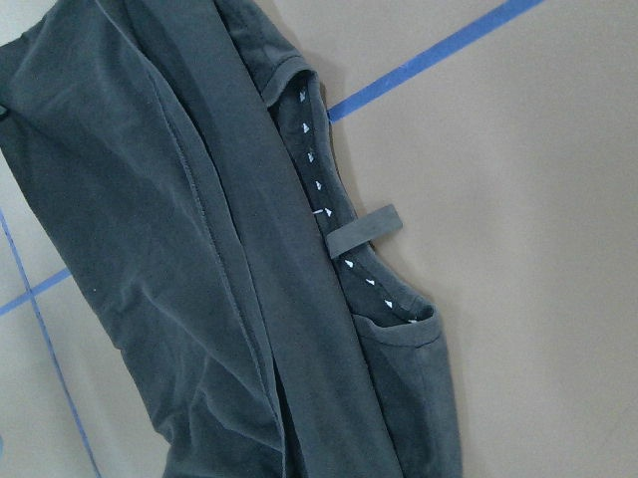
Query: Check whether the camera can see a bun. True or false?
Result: false
Query: From the camera, how far is the small loop tag? A rough figure will do.
Result: 303 mm
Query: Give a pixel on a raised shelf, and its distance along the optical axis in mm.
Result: not in the image
Query: Estimate depth: pixel column 308, row 194. A rough figure will do.
Result: 320 mm
